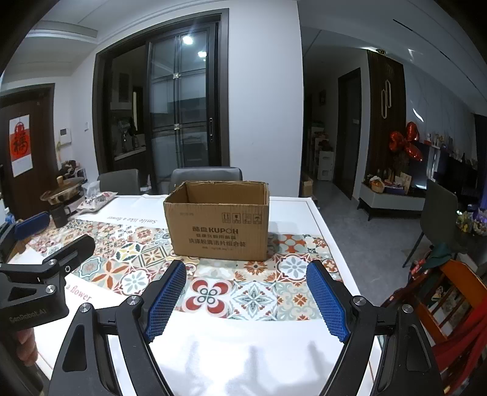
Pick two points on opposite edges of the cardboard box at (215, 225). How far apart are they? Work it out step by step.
Actual span: about 20.5 cm
Edge pixels: (214, 258), (217, 181)
Span in the image = sqrt((217 - 214)^2 + (258 - 181)^2) = 77 px
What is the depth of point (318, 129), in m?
3.552
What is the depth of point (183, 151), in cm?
162.7
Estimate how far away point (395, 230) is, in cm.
177.5
